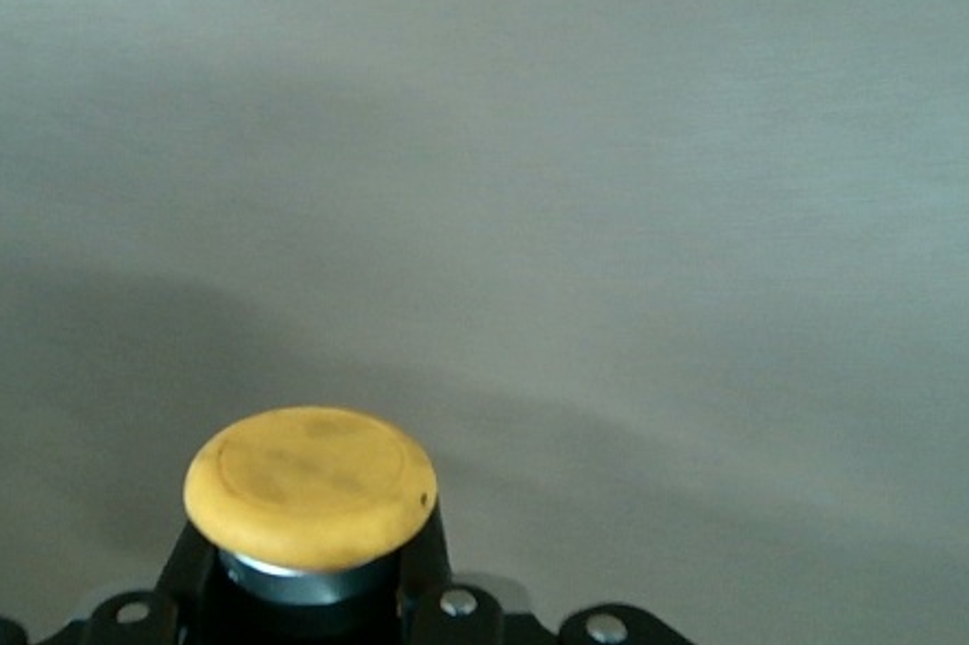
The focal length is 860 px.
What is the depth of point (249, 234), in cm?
23.8
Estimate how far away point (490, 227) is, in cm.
22.9
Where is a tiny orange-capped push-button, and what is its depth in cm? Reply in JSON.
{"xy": [313, 494], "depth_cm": 12.4}
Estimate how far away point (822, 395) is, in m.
0.221
